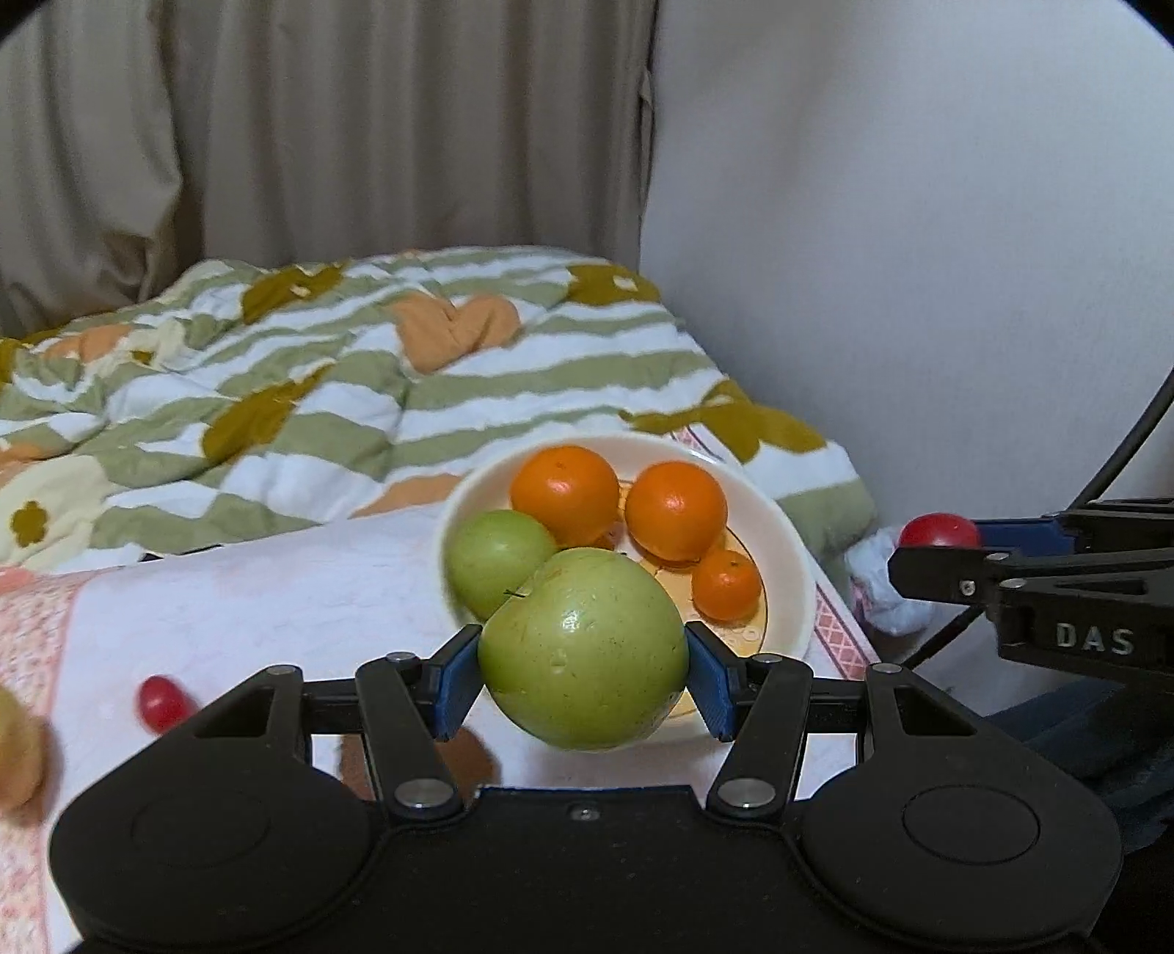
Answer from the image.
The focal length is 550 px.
How wide is the small tangerine near 727,584 from the gripper's point of view? In mm, please. Use a full sentence.
A gripper closing on the small tangerine near 727,584 needs an opening of about 37 mm.
